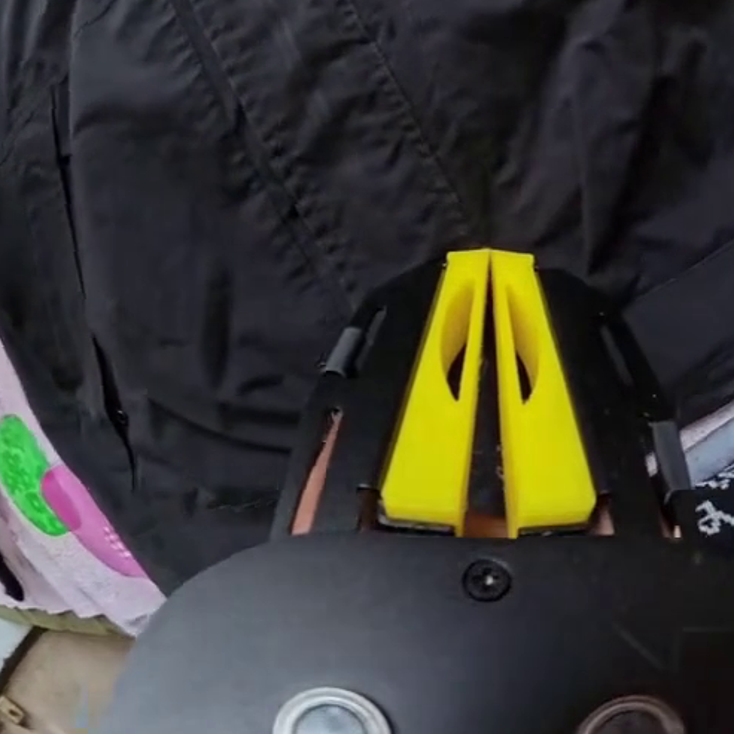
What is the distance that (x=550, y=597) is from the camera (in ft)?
0.162

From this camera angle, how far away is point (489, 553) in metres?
0.055

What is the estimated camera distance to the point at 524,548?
0.055m

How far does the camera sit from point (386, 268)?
205mm
